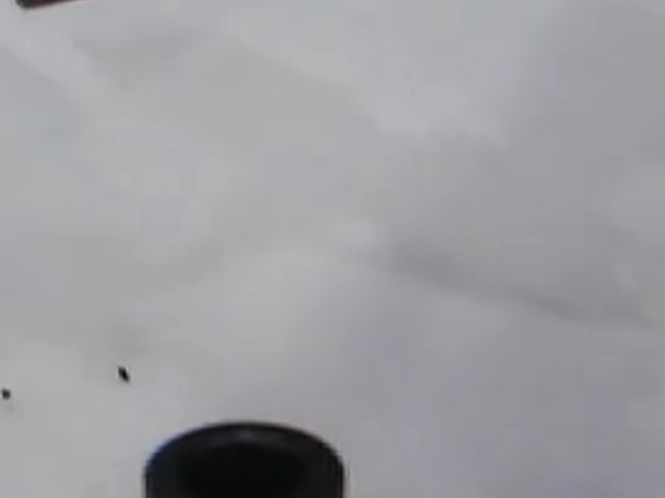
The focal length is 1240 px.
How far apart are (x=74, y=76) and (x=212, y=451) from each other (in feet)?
0.974

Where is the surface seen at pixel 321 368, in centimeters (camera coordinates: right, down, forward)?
(-0.3, 3.1, 31.9)

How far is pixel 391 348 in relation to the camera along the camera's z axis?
33.5cm

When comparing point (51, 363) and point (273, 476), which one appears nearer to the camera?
point (273, 476)

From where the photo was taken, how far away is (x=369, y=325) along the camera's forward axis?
0.340m

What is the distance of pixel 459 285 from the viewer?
36.9 cm

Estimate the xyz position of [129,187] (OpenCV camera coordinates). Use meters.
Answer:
(-0.058, -0.018, 0.355)

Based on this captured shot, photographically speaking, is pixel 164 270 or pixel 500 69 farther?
pixel 500 69

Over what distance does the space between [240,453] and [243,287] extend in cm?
22.2

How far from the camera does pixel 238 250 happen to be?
348 mm

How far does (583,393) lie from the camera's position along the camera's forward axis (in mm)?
346

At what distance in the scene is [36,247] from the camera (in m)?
0.321

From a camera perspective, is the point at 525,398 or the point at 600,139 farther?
the point at 600,139

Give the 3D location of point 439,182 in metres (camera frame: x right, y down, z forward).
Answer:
(0.035, -0.022, 0.411)

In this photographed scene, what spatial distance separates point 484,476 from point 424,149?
0.483 ft

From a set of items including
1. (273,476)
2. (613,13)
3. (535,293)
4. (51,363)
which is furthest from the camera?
(613,13)

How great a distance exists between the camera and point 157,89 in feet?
1.319

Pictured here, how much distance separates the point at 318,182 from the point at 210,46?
79 millimetres

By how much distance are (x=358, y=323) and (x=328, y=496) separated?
0.766ft

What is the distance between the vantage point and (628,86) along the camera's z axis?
513 millimetres

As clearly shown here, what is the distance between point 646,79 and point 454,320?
0.214 m

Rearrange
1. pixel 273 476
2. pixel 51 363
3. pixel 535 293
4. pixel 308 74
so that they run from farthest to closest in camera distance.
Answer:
1. pixel 308 74
2. pixel 535 293
3. pixel 51 363
4. pixel 273 476

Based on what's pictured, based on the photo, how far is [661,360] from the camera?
0.369m
